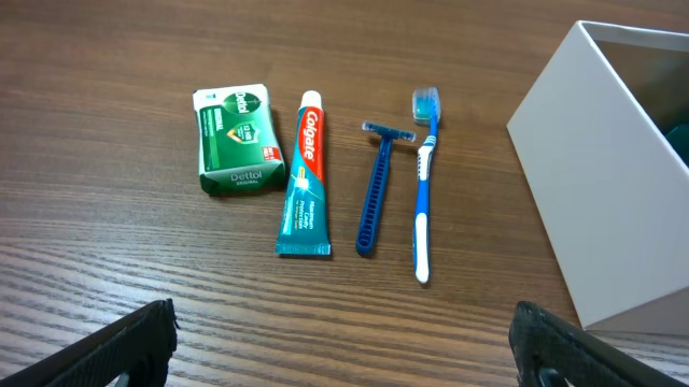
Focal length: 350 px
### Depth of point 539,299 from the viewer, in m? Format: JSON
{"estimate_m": 0.227}

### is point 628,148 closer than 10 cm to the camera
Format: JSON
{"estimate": false}

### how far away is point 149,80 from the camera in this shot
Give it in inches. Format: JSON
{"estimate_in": 12.1}

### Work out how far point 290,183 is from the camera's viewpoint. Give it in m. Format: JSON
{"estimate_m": 0.244}

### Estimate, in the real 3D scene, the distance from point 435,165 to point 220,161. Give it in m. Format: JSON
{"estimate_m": 0.166}

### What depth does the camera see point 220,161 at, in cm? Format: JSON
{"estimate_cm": 23.1}

